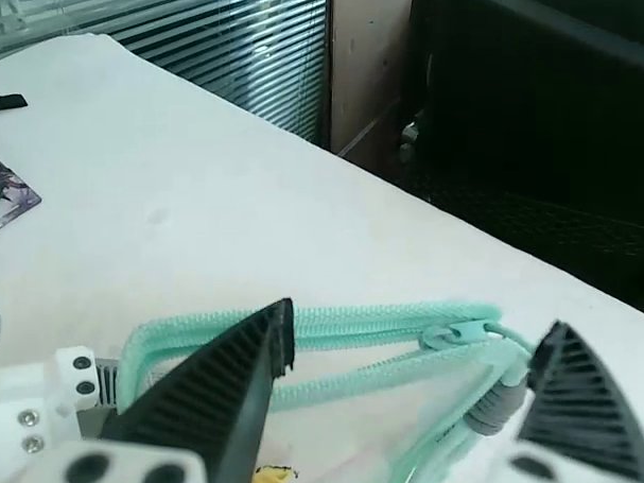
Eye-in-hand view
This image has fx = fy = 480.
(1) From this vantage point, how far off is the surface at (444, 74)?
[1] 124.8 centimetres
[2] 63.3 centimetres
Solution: [2]
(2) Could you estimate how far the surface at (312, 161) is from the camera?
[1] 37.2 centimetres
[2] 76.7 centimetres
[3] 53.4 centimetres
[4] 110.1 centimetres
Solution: [3]
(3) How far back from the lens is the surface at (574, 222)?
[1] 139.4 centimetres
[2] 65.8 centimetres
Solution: [2]
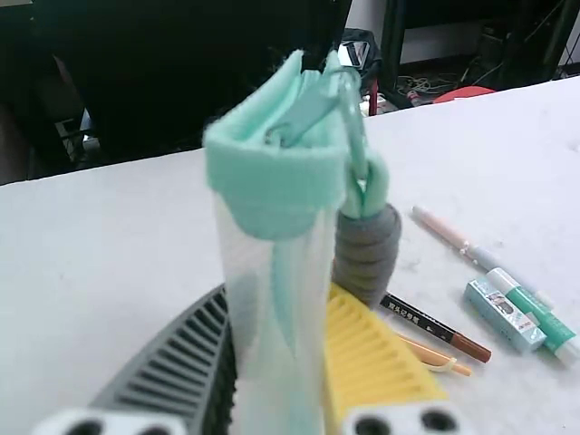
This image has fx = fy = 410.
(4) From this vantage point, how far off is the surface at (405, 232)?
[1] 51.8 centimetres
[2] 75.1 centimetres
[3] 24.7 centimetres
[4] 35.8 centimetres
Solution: [4]
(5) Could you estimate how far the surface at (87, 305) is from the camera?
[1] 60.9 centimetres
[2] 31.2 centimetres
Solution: [2]
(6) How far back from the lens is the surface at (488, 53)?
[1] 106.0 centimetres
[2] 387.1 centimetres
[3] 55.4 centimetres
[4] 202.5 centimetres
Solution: [4]
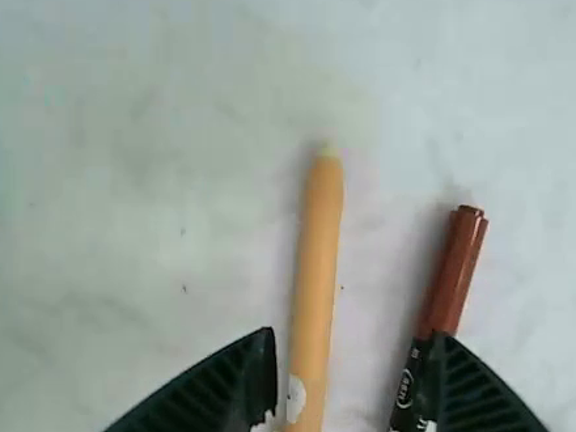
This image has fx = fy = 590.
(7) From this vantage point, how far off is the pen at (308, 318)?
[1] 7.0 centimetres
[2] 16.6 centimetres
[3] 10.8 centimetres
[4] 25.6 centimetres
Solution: [2]
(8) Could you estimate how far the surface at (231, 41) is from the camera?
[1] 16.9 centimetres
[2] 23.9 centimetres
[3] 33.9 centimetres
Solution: [1]
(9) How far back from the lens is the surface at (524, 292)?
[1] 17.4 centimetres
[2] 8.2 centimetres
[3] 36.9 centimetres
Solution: [1]
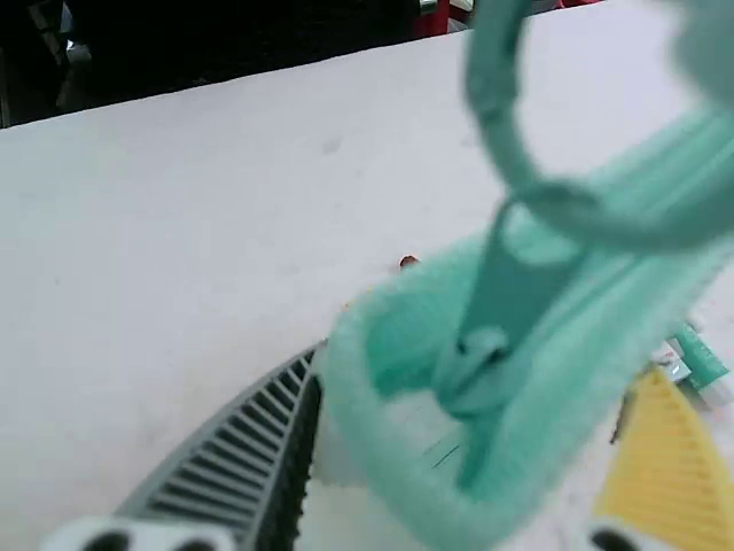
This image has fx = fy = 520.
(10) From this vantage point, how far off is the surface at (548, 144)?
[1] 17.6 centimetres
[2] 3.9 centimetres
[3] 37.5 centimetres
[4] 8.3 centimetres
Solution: [3]
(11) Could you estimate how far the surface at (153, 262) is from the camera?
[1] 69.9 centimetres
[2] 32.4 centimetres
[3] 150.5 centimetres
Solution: [2]
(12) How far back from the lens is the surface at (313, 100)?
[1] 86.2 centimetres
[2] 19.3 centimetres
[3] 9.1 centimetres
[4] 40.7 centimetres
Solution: [4]
